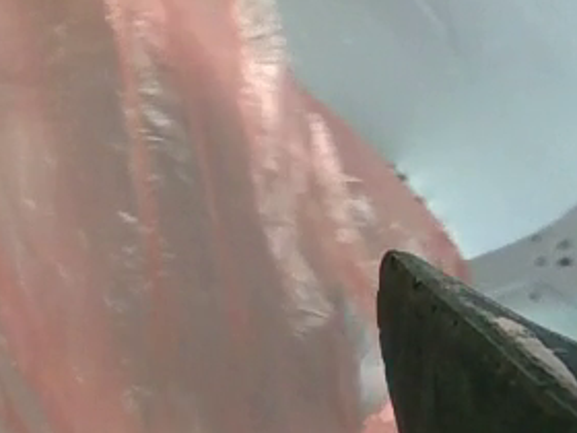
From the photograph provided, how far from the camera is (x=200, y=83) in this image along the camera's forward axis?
160 millimetres

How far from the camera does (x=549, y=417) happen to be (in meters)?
0.095

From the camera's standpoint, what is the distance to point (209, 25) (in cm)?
15.9

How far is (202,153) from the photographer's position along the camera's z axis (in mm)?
162

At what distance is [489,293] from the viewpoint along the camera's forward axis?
1.741ft

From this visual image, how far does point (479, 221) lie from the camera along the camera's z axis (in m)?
0.911

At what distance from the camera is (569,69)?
0.781m

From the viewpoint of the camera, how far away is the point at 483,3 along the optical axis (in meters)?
0.782

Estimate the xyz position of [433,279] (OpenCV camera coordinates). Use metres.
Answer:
(0.020, 0.009, 0.134)

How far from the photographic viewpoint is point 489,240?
91.6cm

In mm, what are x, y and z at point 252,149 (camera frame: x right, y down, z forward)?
(-7, -12, 162)
